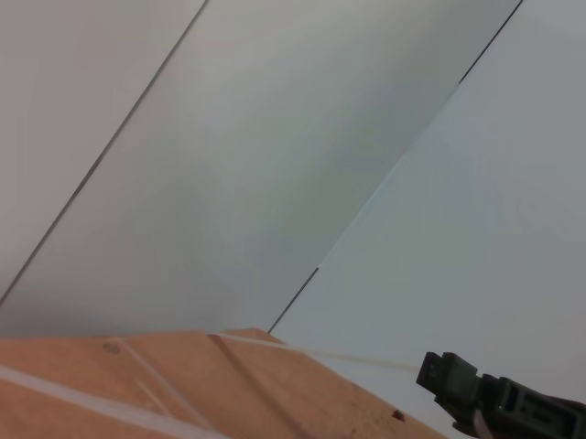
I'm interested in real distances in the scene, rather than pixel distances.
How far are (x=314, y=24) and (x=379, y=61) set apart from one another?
0.11 metres

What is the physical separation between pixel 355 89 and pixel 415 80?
0.09 m

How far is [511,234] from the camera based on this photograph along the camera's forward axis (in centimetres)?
70.3

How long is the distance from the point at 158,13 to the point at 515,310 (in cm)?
52.6

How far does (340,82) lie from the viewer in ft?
2.23

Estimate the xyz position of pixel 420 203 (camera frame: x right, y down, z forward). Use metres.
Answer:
(0.181, -0.025, 0.755)

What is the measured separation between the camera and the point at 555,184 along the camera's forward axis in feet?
2.27

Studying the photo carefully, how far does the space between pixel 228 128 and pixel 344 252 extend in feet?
0.85

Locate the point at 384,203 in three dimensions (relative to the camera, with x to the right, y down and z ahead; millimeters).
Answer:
(135, -26, 775)

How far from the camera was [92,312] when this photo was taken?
67.2 centimetres

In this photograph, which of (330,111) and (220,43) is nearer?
(220,43)

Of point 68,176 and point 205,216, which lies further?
point 205,216

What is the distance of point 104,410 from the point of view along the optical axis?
0.34m

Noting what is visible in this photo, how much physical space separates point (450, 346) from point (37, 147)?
1.735ft

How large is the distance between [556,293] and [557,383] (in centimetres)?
10.5

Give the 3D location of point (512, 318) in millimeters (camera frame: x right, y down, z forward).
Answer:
(274, 118, 686)

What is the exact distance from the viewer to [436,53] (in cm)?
72.8

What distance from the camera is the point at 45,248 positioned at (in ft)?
1.98

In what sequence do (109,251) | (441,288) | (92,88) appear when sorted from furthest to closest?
(441,288) → (109,251) → (92,88)

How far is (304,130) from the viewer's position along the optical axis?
68.7 cm

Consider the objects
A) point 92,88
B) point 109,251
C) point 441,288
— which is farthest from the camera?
point 441,288

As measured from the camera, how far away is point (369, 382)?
2.449 feet

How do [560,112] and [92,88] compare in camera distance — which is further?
[560,112]
